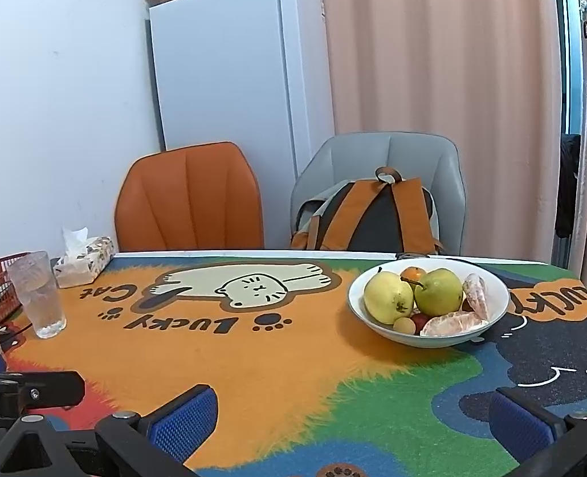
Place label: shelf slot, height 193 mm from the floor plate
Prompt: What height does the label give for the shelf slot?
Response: 193 mm

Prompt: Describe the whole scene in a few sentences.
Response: A table with a colourful cartoon cat cover has fruit, a tissue pack and a clear glass on it. Two chairs stand behind it, one orange-brown and one grey, with a backpack on the grey one. A pale cabinet and a pinkish curtain are in the background.

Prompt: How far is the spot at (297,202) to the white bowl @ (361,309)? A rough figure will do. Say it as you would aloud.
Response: Sixty-six centimetres

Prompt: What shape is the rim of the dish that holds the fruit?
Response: The rim of the dish is round.

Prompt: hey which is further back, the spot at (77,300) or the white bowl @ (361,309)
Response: The spot at (77,300)

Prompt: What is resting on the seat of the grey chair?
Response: A backpack

